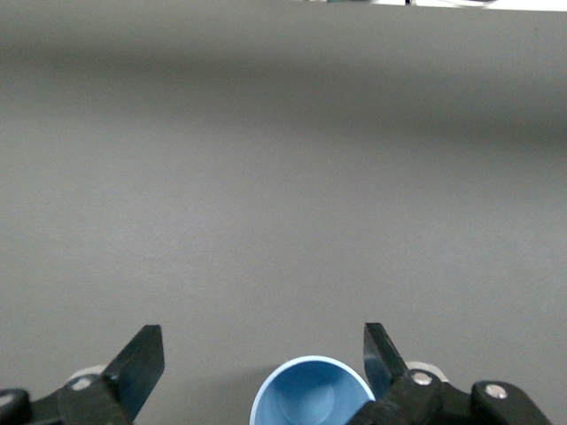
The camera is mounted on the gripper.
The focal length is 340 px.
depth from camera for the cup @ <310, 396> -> 0.294 metres.
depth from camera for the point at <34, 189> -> 0.363 metres.
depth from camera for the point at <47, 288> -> 0.331 metres.
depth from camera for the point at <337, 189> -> 0.365 metres.
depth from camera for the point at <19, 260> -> 0.339 metres.
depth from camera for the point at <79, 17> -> 0.439 metres.
